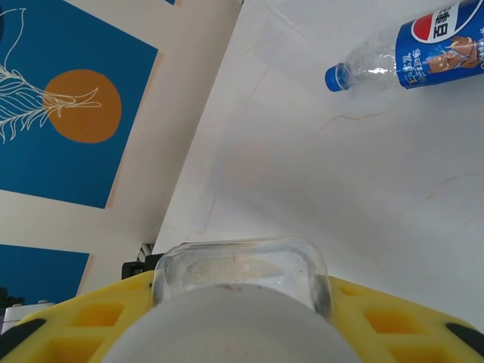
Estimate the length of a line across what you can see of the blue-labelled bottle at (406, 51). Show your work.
Real size ≈ 5.8 cm
Edges: (401, 26), (415, 87)
Apparent size = sqrt((415 - 401)^2 + (87 - 26)^2) = 63 px
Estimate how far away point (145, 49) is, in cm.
68.7
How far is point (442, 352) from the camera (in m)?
0.057
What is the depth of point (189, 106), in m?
0.775
